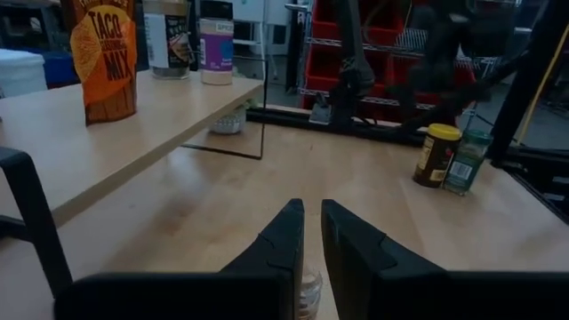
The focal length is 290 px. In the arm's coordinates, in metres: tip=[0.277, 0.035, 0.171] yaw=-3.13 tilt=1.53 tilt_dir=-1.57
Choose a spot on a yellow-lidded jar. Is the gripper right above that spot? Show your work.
Yellow-lidded jar: at (443, 134)
Where the gripper would land: below the image
Offset right in the image: about 0.251 m
Offset up in the image: about 0.353 m
Image right, in the arm's axes = (cos(yaw), sin(yaw)) = (cos(-3.13), sin(-3.13)) = (-1.000, -0.012)
Image up, in the arm's axes = (-sin(yaw), cos(yaw)) = (0.012, -1.000)
Move = offset right * image right + offset up * image up = 0.251 * (-1.000, -0.012) + 0.353 * (0.012, -1.000) = (-0.247, -0.356) m
New position = tip + move = (0.277, 0.035) + (-0.247, -0.356) = (0.030, -0.321) m
Distance to move = sqrt((-0.247)^2 + (-0.356)^2) = 0.433 m
Lined up (within 0.02 m)? 0.433 >= 0.02, so no
